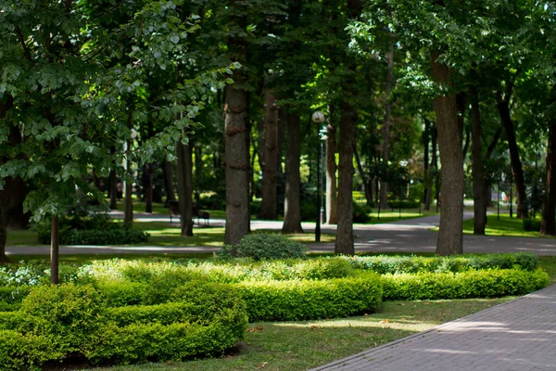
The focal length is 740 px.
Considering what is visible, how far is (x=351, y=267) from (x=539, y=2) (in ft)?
24.4

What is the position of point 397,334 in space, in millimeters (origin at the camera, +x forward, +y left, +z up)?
(10102, -1633, -2040)

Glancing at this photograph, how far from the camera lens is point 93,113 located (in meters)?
8.73

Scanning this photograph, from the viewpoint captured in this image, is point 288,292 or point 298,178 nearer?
point 288,292

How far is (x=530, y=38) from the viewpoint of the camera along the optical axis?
52.0 ft

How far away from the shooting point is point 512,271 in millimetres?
14641

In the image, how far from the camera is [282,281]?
12008 millimetres

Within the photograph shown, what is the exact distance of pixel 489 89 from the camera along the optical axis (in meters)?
26.3

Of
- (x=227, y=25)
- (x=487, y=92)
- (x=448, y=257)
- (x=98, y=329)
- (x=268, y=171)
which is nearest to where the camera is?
(x=98, y=329)

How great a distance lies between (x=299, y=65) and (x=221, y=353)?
13323 millimetres

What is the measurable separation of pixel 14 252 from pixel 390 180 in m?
26.8

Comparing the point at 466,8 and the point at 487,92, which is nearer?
the point at 466,8

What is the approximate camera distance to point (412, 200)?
2467 inches

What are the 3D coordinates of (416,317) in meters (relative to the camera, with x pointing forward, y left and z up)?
(11.61, -2.18, -2.08)

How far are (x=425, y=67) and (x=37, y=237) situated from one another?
596 inches

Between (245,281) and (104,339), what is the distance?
14.1 feet

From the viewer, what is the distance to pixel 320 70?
22.4 meters

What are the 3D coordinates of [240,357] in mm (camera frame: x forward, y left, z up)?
(8586, 437, -2004)

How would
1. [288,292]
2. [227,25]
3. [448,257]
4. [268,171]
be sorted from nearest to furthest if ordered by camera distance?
[288,292], [448,257], [227,25], [268,171]

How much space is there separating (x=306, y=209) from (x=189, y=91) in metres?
31.3

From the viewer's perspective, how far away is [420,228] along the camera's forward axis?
3612 centimetres

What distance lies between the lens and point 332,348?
9102 millimetres
